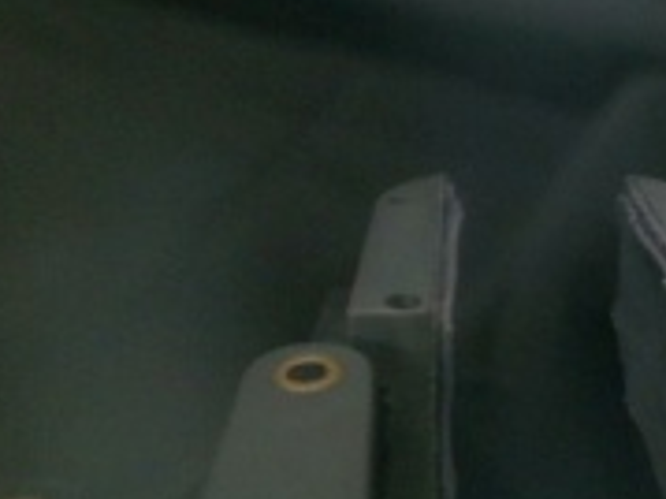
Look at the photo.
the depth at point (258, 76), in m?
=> 0.193
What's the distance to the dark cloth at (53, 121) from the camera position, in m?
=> 0.195
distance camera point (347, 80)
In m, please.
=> 0.190
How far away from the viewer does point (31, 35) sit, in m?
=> 0.202
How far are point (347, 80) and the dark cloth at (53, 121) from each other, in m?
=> 0.067
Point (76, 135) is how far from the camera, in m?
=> 0.193
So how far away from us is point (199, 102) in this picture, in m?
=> 0.193
